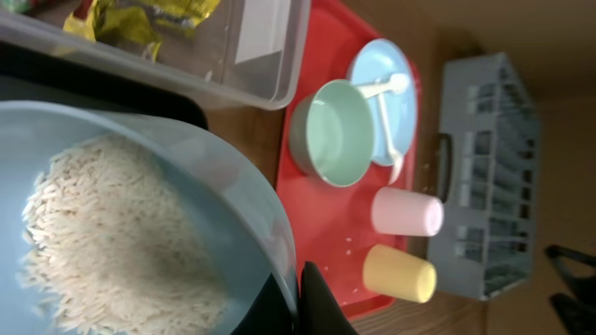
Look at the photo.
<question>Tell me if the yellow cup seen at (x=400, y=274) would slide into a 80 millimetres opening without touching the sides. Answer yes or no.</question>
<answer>Yes</answer>
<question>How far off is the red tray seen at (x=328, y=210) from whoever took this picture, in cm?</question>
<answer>The red tray seen at (x=328, y=210) lies at roughly 38.9 centimetres from the camera.</answer>
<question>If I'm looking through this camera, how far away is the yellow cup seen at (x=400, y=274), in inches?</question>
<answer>Seen from the camera, the yellow cup seen at (x=400, y=274) lies at a depth of 16.2 inches.</answer>
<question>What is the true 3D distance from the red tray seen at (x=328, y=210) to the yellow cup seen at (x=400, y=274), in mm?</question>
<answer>The distance separating the red tray seen at (x=328, y=210) and the yellow cup seen at (x=400, y=274) is roughly 139 millimetres.</answer>
